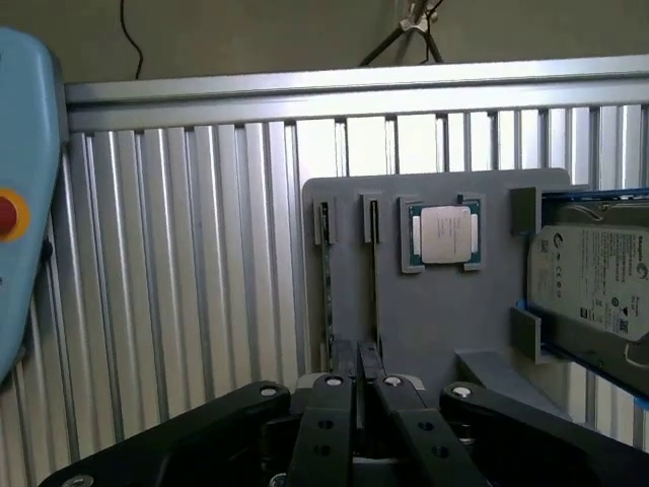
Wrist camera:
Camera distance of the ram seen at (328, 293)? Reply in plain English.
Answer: Looking through the camera, the ram seen at (328, 293) is about 307mm away.
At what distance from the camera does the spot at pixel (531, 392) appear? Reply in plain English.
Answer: Relative to the camera, the spot at pixel (531, 392) sits at a depth of 241mm.
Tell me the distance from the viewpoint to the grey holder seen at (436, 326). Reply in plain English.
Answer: By my estimate, the grey holder seen at (436, 326) is 319mm from the camera.
